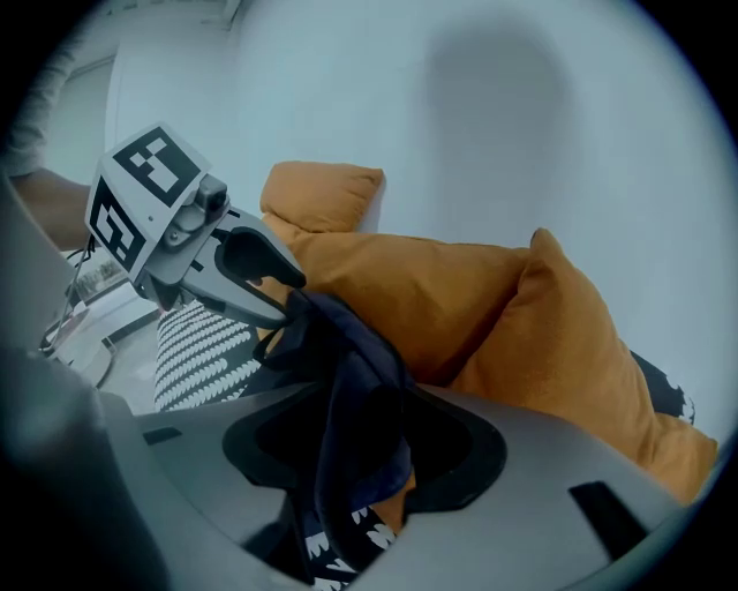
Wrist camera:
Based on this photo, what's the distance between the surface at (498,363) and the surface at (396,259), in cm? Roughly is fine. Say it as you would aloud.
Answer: Thirteen centimetres
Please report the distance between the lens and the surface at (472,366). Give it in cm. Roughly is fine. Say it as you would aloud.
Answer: Twelve centimetres
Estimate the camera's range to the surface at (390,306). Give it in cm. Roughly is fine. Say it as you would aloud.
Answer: Seventeen centimetres
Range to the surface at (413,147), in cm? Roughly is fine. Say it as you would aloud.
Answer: Twenty-three centimetres
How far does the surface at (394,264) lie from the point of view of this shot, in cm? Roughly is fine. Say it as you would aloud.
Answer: Eighteen centimetres
